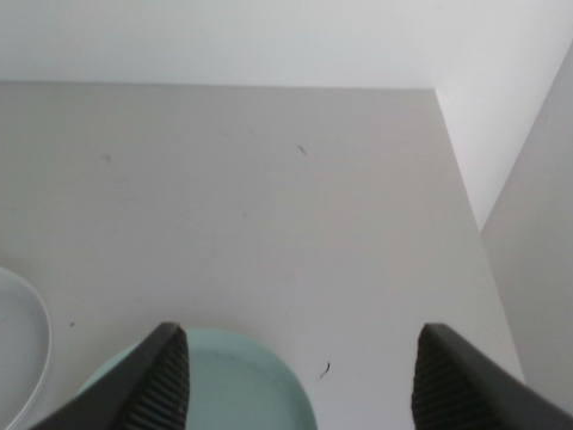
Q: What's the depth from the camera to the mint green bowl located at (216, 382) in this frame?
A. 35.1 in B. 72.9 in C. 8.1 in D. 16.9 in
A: D.
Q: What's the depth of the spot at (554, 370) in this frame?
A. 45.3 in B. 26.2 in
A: B.
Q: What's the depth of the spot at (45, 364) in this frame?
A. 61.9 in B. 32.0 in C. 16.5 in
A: C.
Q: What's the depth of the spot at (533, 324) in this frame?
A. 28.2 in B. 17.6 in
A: A.
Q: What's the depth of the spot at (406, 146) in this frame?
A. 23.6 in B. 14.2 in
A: A.
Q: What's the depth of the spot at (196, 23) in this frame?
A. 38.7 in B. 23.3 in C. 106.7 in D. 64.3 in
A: B.
